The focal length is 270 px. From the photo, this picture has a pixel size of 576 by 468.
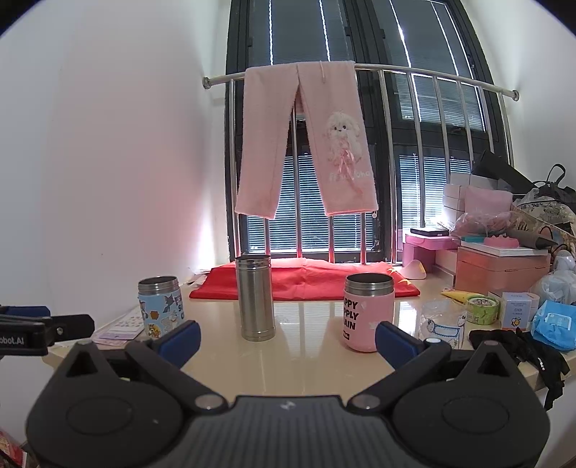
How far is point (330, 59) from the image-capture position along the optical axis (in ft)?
3.46

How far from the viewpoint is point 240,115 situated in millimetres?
1056

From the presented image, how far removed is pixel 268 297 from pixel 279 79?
36.89 inches

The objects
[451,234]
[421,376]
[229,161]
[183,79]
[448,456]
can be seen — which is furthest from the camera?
[229,161]

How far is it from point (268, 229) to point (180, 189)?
1.285ft

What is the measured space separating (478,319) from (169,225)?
2.982 feet

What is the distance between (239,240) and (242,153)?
0.38 m

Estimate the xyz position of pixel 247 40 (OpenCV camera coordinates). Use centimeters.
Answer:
(-23.2, -115.9, 106.8)

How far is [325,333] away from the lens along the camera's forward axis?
0.49 metres

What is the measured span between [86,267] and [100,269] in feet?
0.15

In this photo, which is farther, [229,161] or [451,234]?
[229,161]

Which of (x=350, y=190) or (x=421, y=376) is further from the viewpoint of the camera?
(x=350, y=190)

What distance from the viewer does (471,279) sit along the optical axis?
58.2 cm

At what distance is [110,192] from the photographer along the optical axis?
1.756ft

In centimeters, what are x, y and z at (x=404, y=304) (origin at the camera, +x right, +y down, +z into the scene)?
(28.0, 11.4, 61.2)

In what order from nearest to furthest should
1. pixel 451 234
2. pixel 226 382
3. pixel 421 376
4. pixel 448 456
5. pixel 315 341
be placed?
pixel 448 456
pixel 421 376
pixel 226 382
pixel 315 341
pixel 451 234

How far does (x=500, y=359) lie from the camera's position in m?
0.06

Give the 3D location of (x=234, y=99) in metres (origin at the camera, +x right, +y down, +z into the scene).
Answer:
(-0.251, -0.715, 1.039)

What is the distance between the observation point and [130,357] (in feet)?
0.24

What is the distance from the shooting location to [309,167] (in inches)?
41.74

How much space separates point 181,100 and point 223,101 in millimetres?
335

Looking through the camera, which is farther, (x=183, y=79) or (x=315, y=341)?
(x=183, y=79)

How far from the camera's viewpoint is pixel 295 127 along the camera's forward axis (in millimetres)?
1007
